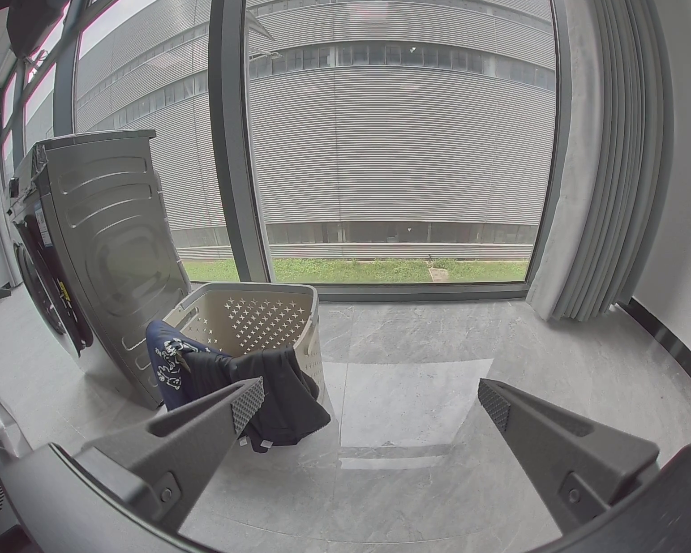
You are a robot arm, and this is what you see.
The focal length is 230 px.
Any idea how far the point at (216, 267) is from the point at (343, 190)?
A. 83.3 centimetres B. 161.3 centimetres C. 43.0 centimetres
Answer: A
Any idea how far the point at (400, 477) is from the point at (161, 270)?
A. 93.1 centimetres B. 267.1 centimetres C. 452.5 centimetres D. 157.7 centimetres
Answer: A
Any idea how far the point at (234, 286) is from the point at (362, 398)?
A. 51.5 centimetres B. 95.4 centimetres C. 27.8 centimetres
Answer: A
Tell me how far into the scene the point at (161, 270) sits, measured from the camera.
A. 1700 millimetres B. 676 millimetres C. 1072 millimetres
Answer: B
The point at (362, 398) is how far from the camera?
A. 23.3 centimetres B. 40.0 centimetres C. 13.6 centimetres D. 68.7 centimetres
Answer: D
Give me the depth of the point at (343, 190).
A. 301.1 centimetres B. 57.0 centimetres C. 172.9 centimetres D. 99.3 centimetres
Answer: D
